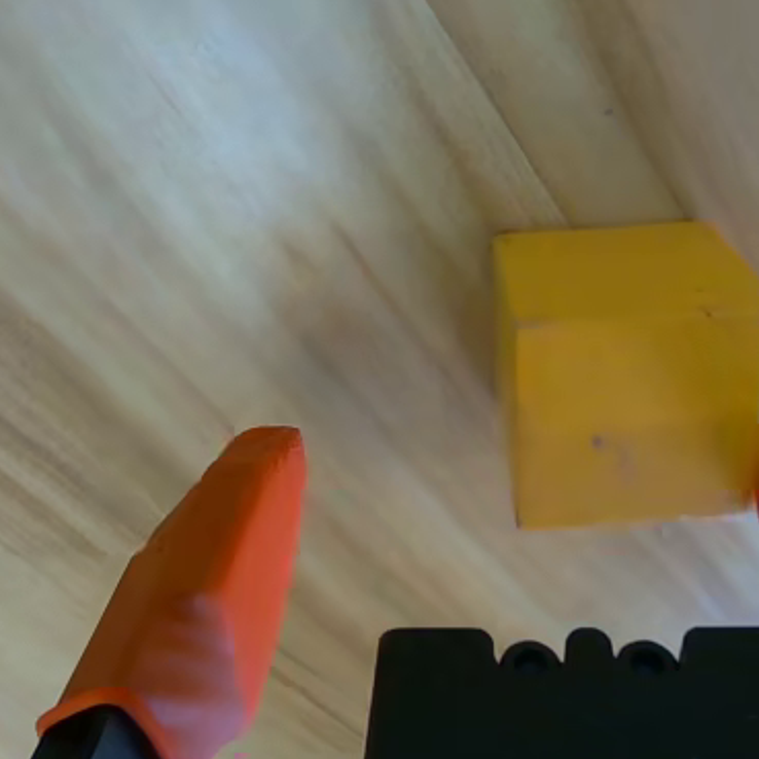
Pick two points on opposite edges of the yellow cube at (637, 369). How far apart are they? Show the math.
Actual span ≈ 5.2 cm
Edge pixels: (629, 228), (647, 519)
Span in pixels = √((647 - 629)² + (519 - 228)²) = 292 px
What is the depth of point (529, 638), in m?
0.20
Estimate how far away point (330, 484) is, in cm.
17.4
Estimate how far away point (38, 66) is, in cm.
12.7
